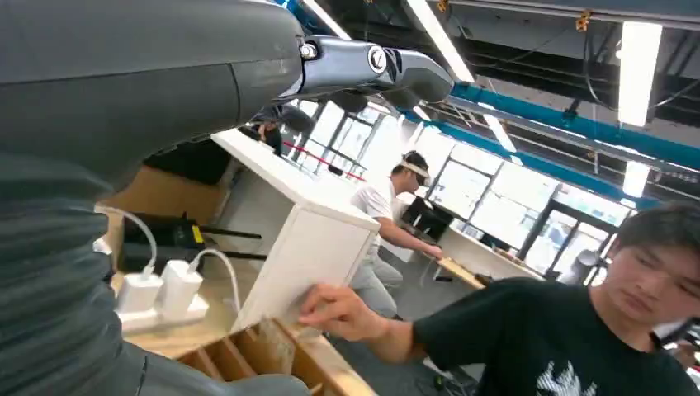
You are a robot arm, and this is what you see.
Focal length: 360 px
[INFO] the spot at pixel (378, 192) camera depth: 2.2 meters.
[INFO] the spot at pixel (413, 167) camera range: 2.3 meters.
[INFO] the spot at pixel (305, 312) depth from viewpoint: 0.6 meters.
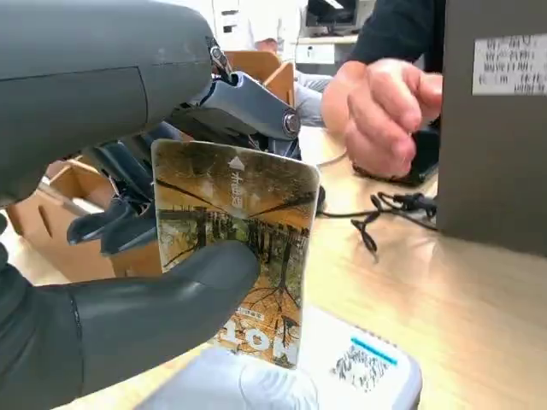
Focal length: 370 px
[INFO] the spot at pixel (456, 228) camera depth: 0.3 meters.
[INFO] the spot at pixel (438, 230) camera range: 0.3 meters.
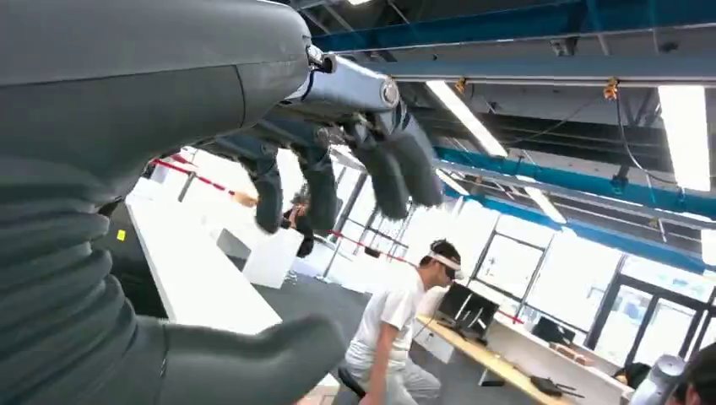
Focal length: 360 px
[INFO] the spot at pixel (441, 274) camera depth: 2.1 meters.
